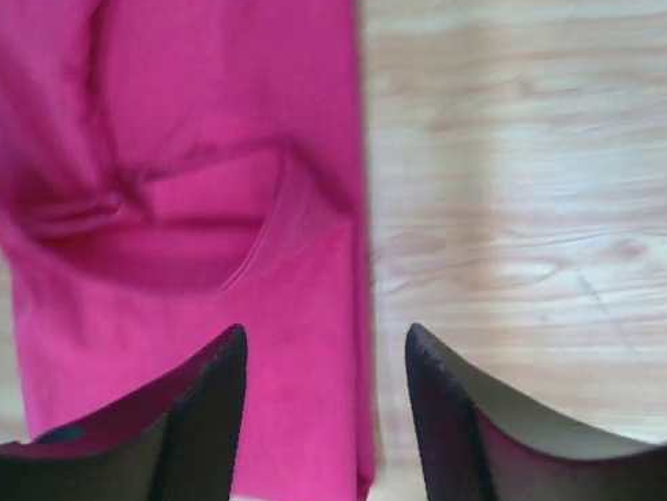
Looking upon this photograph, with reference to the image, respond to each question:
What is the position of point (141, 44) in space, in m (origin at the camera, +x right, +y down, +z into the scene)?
(-0.093, -0.100, 0.257)

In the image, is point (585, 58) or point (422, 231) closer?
point (585, 58)

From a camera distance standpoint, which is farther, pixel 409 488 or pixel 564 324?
pixel 409 488

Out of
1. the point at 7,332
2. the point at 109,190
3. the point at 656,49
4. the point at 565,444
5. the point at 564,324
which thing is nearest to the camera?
the point at 565,444

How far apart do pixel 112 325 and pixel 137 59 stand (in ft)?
0.478

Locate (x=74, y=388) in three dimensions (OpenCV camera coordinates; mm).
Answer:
(-159, 85, 319)

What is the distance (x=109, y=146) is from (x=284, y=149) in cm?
9.9

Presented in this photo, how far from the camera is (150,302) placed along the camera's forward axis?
0.953 ft

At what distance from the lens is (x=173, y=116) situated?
26.2 centimetres

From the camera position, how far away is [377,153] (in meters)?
0.247

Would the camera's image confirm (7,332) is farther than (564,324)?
Yes

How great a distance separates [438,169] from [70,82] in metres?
0.181

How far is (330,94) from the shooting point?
24.1cm

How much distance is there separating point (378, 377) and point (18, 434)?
0.272 metres

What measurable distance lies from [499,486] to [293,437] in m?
0.230

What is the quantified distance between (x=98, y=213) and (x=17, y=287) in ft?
0.290

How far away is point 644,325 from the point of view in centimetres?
23.5

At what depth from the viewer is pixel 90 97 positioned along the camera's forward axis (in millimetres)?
266

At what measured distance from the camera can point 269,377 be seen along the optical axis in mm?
278

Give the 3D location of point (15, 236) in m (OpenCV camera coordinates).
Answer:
(-0.168, -0.007, 0.276)

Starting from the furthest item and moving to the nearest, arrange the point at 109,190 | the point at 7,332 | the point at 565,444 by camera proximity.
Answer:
the point at 7,332
the point at 109,190
the point at 565,444

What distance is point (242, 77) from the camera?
24.9 centimetres

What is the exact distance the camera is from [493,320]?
253 mm
